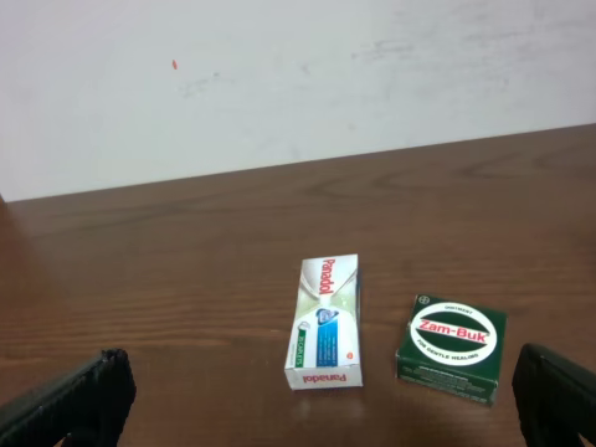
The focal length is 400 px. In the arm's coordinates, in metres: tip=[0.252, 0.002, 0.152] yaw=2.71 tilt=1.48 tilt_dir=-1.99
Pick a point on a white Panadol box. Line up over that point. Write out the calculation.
White Panadol box: at (323, 360)
Spot straight below the gripper: below the image
Error right in the image ≈ -0.010 m
Error up in the image ≈ 0.118 m
Image right, in the arm's axes = (cos(yaw), sin(yaw)) = (cos(2.71), sin(2.71)) = (-0.908, 0.418)
Image up, in the arm's axes = (-sin(yaw), cos(yaw)) = (-0.418, -0.908)
Move = error right × image right + error up × image up = -0.010 × (-0.908, 0.418) + 0.118 × (-0.418, -0.908) = (-0.040, -0.111) m
New position = tip + move = (0.252, 0.002) + (-0.040, -0.111) = (0.212, -0.109) m
Length of the move = √((-0.040)² + (-0.111)²) = 0.118 m
Already lined up (within 0.02 m)? 0.118 ≥ 0.02, so no
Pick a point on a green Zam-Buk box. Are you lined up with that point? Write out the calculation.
Green Zam-Buk box: at (452, 343)
Spot straight below the gripper: below the image
Error right in the image ≈ 0.076 m
Error up in the image ≈ 0.122 m
Image right, in the arm's axes = (cos(yaw), sin(yaw)) = (cos(2.71), sin(2.71)) = (-0.908, 0.418)
Image up, in the arm's axes = (-sin(yaw), cos(yaw)) = (-0.418, -0.908)
Move = error right × image right + error up × image up = 0.076 × (-0.908, 0.418) + 0.122 × (-0.418, -0.908) = (-0.120, -0.079) m
New position = tip + move = (0.252, 0.002) + (-0.120, -0.079) = (0.132, -0.077) m
Length of the move = √((-0.120)² + (-0.079)²) = 0.144 m
Lined up (within 0.02 m)? 0.144 ≥ 0.02, so no
